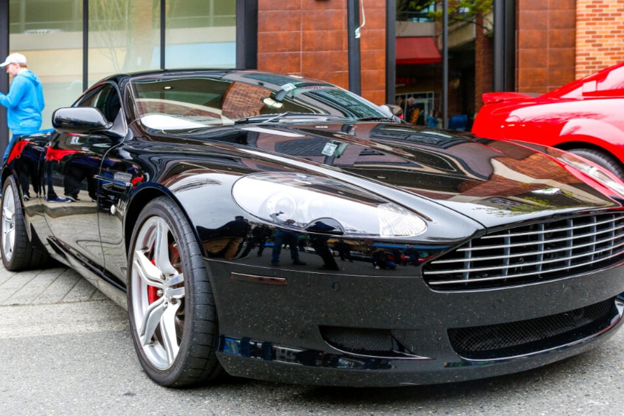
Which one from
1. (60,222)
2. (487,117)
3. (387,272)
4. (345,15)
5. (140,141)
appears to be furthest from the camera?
(345,15)

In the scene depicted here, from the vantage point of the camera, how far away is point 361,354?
2.19 m

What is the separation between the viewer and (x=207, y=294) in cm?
235

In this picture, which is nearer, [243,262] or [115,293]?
[243,262]

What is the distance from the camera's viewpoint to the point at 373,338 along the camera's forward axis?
220cm

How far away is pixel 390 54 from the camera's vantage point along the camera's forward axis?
9789mm

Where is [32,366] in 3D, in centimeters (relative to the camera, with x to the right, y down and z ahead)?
(-119, 68, 296)

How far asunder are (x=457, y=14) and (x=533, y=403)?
8.53 meters

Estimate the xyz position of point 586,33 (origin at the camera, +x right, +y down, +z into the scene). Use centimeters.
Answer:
(374, -239, 946)

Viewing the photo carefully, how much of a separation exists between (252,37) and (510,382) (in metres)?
8.33

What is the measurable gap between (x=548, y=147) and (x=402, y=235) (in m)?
1.64

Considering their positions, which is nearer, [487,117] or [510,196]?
[510,196]

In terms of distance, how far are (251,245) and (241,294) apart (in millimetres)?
164

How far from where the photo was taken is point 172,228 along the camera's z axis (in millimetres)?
2506

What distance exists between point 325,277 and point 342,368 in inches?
11.8

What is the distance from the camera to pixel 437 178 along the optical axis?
252 centimetres

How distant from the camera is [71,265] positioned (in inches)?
159

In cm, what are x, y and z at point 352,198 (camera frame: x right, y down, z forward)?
(13, -3, 227)

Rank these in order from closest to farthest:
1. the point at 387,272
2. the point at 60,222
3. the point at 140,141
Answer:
the point at 387,272 < the point at 140,141 < the point at 60,222

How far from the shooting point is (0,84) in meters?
10.1

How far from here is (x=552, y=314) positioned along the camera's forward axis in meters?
2.36

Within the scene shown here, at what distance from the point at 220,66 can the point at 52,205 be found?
6869 mm

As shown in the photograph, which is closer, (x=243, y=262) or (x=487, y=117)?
(x=243, y=262)
